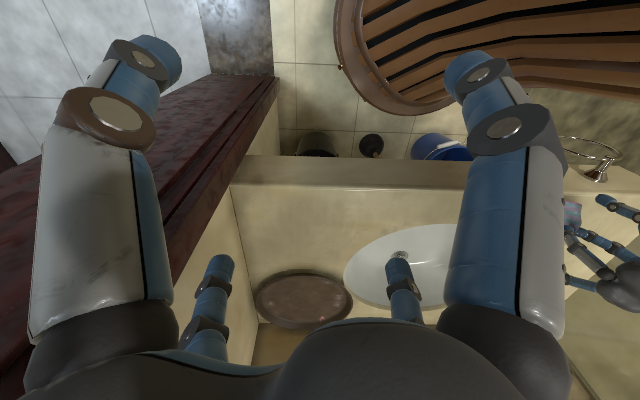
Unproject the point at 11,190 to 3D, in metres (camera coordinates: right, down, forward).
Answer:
(-0.432, -0.013, 0.339)

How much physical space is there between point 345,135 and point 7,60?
1561 mm

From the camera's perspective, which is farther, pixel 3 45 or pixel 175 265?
pixel 3 45

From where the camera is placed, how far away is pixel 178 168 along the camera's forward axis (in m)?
0.386

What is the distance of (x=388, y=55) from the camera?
0.775 metres

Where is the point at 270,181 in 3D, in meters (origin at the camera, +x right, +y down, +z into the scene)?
(-0.111, -0.041, 0.543)

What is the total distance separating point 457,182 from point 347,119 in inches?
31.15

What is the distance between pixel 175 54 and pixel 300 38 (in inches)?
43.79

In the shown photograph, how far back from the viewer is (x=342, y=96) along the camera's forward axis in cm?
118.0

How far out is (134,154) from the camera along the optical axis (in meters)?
0.067

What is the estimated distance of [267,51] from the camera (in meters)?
1.064

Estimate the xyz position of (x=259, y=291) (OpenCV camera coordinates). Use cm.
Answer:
(-18.0, 27.3, 72.1)

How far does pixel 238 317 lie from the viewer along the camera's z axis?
0.626 m

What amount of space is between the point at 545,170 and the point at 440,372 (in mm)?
61

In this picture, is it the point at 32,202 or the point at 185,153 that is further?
the point at 185,153

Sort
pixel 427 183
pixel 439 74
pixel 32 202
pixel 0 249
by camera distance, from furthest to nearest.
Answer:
pixel 439 74 → pixel 427 183 → pixel 32 202 → pixel 0 249

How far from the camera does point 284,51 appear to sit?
106.6cm

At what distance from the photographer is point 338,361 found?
3.0 centimetres

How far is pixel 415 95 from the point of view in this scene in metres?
0.838

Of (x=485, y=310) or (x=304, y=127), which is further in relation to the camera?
(x=304, y=127)

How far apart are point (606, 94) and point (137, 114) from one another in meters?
0.633

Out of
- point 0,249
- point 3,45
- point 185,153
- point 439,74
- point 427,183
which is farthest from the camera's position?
point 3,45

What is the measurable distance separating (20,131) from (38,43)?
1.717 feet
